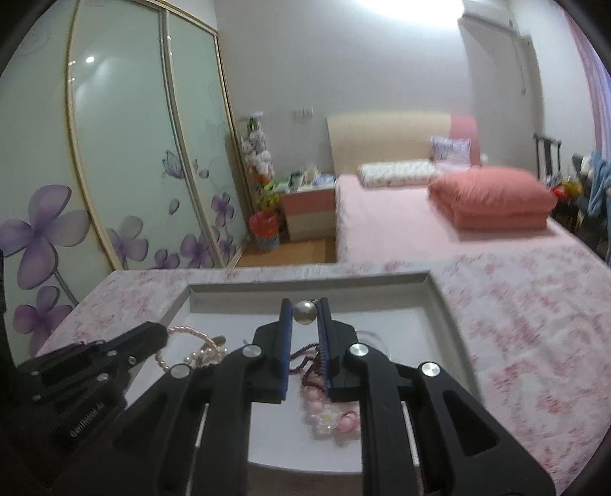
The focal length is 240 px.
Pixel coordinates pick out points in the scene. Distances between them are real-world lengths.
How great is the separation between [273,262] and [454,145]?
1.88 metres

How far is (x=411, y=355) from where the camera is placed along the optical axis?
0.628 ft

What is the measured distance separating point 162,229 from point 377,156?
1.76 m

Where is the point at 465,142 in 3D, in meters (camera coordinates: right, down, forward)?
(1.467, -0.971, 1.611)

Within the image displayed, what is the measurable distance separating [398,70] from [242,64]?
4.720 ft

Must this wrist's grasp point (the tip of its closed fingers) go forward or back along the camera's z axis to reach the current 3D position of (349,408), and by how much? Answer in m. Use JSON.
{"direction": "forward", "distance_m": 0.024}

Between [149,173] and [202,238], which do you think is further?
[202,238]

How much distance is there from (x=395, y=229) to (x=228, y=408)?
3.653ft

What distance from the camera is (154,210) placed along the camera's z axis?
1.07 metres

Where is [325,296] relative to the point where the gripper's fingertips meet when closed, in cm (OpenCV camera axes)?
(2.4, 1.9, 14.4)

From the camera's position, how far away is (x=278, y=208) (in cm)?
208.9

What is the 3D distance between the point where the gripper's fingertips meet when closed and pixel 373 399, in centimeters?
7.7

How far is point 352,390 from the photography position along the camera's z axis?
6.6 centimetres

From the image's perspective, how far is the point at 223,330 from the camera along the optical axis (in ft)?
0.87

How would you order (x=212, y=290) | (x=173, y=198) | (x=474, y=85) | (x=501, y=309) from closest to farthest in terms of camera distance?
(x=501, y=309) < (x=212, y=290) < (x=173, y=198) < (x=474, y=85)

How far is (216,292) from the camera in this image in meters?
0.30

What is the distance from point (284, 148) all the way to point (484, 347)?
2.16m

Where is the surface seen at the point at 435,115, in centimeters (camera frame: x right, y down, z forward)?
(118.1, -120.4, 161.8)

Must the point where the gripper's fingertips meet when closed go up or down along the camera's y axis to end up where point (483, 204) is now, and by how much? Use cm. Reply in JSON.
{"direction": "up", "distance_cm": 23.9}

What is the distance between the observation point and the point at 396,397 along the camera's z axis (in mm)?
54

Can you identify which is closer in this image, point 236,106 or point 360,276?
point 360,276

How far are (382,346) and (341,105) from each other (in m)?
2.09

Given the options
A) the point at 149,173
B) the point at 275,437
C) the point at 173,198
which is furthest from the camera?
the point at 173,198

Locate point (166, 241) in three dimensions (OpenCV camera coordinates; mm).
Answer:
(-781, -42, 1167)

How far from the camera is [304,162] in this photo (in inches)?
81.66

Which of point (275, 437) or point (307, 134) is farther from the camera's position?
point (307, 134)

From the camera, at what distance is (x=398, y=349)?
7.92 inches
